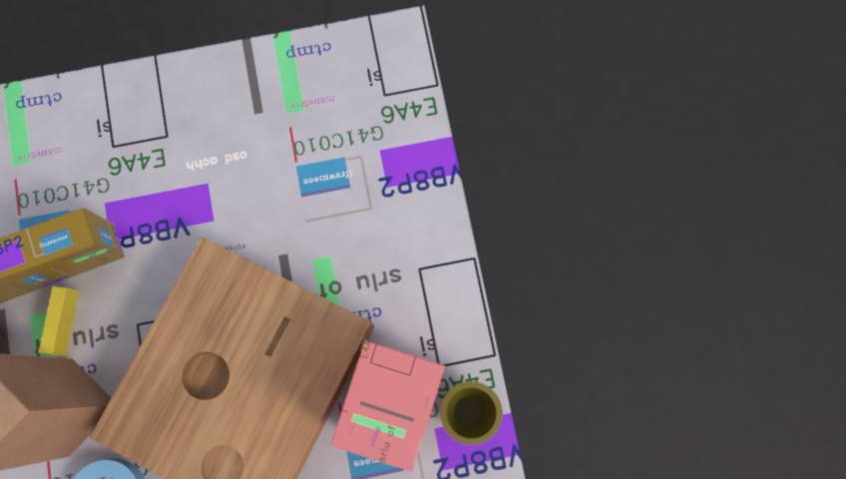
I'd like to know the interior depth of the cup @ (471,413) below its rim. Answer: 51 millimetres.
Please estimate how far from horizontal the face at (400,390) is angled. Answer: 0 deg.
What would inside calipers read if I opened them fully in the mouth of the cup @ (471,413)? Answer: 39 millimetres.
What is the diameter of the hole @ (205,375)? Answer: 38 millimetres.
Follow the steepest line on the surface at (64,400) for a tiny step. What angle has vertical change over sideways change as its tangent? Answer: 90 deg.
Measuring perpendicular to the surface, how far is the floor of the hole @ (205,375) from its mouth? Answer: 20 millimetres.
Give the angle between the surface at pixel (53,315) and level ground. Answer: 0 deg.
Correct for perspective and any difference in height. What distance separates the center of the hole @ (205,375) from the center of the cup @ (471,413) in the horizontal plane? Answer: 215 millimetres.
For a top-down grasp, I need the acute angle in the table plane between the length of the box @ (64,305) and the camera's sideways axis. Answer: 83 deg.
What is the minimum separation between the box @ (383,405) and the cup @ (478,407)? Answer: 8 millimetres.
